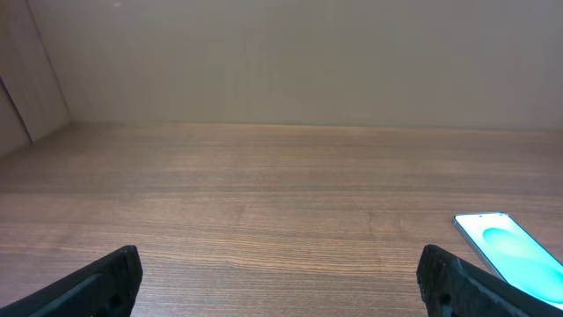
The sideways correction needed to align the end effector with the phone located at (x=515, y=256) is 10 in to the right.
Ignoring sideways offset, the phone located at (x=515, y=256) is ahead of the fingertips along the gripper's pointing direction by 6 in.
